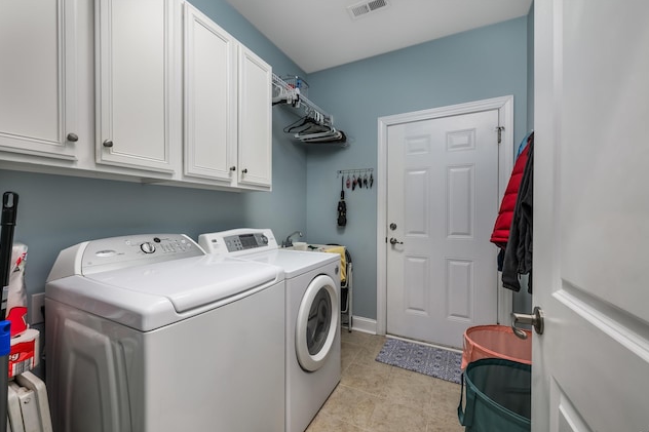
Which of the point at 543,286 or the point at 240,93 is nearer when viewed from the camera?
the point at 543,286

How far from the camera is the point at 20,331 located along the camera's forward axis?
909 millimetres

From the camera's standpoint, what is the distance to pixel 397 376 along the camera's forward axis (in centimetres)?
200

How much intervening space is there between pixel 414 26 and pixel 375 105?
71 centimetres

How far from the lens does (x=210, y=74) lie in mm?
1482

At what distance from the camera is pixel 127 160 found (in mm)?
1113

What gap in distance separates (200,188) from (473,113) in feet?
7.63

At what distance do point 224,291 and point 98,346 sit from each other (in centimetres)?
40

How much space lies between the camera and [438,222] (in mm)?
2443

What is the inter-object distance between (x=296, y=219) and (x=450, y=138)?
1692 mm

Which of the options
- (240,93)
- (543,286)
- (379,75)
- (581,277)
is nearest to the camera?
(581,277)

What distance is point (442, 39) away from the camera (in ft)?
7.94

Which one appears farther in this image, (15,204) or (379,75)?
(379,75)

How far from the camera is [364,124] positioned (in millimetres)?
2760

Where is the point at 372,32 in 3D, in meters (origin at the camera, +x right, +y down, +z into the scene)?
(0.42, -1.63, 2.34)

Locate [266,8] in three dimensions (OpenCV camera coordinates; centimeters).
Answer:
(-45, -163, 208)

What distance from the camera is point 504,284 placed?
1.25 meters

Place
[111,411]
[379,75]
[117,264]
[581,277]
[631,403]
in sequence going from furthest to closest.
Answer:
[379,75] > [117,264] > [111,411] > [581,277] > [631,403]

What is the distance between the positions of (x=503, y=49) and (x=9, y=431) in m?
3.50

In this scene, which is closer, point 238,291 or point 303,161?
point 238,291

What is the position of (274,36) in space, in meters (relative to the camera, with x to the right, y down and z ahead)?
(-0.45, -1.63, 2.41)

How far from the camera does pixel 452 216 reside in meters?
2.39

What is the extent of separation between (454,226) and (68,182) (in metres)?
2.63
